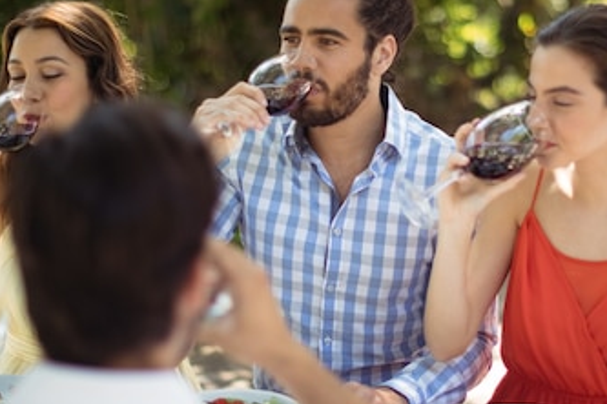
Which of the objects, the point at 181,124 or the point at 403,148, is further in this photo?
the point at 403,148

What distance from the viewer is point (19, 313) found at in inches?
125

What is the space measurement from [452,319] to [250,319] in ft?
4.47

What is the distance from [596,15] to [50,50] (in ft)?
4.92

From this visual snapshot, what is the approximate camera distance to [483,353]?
9.98 feet

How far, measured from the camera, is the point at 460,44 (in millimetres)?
8601

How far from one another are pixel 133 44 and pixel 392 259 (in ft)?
15.0

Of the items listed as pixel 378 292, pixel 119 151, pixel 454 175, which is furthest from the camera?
pixel 378 292

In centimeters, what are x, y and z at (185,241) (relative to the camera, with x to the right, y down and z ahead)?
(-13, 4, 130)

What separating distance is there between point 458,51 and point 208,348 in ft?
11.1

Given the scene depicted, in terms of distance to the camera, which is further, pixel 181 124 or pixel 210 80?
pixel 210 80

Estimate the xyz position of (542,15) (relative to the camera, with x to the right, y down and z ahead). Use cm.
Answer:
(171, -134, 835)

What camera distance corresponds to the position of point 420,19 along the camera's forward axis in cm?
823

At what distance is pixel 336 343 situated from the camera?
10.4 ft

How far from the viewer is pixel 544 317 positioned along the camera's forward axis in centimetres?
285

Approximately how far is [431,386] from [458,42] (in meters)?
6.03

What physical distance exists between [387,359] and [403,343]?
62 millimetres

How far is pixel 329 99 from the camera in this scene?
10.4 feet

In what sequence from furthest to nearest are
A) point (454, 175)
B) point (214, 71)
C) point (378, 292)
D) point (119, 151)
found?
point (214, 71)
point (378, 292)
point (454, 175)
point (119, 151)

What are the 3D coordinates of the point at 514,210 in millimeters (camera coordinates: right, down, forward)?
(541, 21, 2991)

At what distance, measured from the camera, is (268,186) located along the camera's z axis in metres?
3.28

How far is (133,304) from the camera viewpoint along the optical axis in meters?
1.30

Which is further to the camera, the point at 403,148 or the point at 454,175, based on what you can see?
the point at 403,148
